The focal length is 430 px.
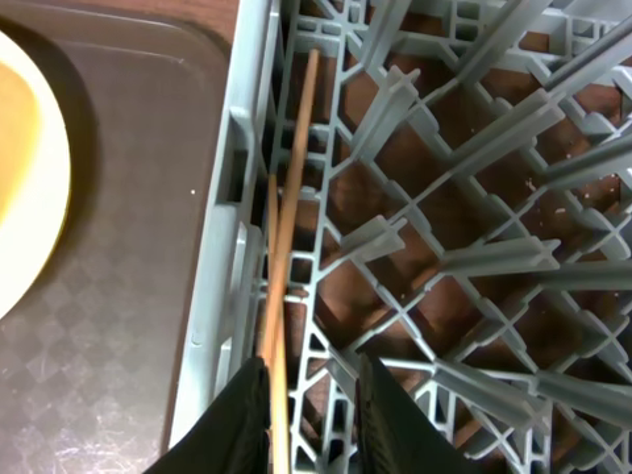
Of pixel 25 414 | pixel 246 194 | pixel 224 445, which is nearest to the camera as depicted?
pixel 224 445

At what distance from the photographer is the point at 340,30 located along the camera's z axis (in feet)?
0.755

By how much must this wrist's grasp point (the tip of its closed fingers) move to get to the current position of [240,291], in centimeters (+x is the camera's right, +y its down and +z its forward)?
(-2.6, -1.3, 7.0)

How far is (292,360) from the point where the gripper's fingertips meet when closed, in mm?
120

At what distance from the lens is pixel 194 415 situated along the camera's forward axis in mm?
121

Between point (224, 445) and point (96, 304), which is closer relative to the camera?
point (224, 445)

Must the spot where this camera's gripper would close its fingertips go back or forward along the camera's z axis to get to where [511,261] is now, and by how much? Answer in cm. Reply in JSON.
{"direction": "forward", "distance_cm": 6.1}

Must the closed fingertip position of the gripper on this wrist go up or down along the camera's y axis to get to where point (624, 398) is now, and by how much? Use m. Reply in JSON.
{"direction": "down", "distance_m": 0.028}

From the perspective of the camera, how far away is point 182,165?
0.227 metres

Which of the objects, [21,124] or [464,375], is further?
[21,124]

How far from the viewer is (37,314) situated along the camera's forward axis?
21.2 centimetres

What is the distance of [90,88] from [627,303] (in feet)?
1.006

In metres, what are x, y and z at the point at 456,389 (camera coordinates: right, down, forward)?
(0.061, 0.066, 0.187)

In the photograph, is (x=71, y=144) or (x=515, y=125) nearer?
(x=515, y=125)

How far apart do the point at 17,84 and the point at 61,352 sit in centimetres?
14.1

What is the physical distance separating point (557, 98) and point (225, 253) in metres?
0.187

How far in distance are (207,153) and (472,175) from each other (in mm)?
140

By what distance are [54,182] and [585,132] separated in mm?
282

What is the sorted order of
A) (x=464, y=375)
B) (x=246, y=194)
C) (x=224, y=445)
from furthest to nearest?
(x=464, y=375) > (x=246, y=194) > (x=224, y=445)

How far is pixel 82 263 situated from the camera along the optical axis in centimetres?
21.6

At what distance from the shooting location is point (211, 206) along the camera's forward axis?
0.422ft

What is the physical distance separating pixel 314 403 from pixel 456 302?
3.56 inches

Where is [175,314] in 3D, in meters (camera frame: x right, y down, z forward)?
(-0.072, 0.040, 0.217)

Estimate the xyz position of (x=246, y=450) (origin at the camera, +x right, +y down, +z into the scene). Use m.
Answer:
(-0.012, 0.038, 0.075)

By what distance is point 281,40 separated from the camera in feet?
0.647

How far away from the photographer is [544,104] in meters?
0.151

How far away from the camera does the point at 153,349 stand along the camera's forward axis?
8.44 inches
